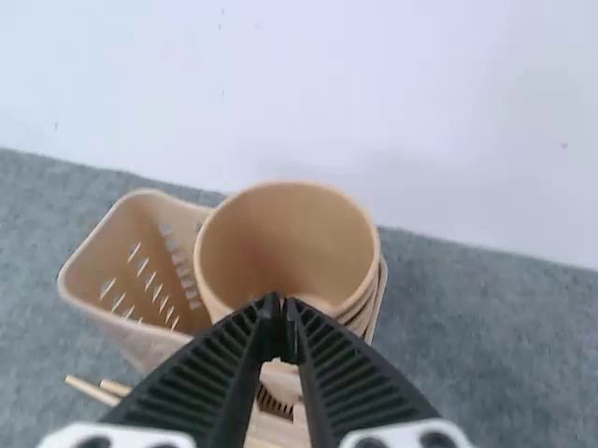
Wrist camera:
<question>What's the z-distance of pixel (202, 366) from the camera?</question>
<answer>It's about 9.3 cm away.</answer>
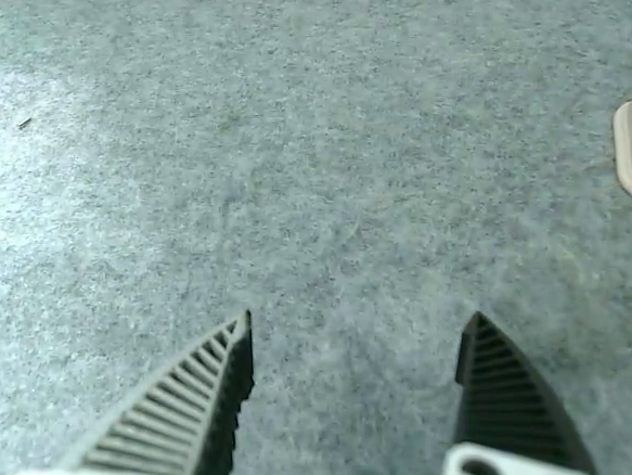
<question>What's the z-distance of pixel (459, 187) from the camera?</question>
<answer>It's about 21.1 cm away.</answer>
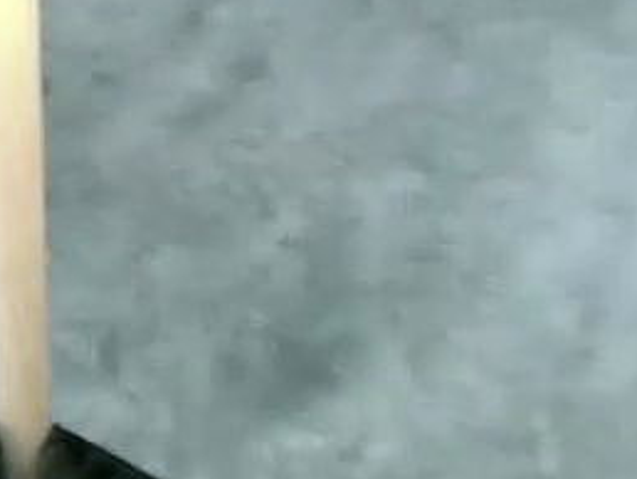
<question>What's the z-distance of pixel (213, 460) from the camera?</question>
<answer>It's about 16.0 cm away.</answer>
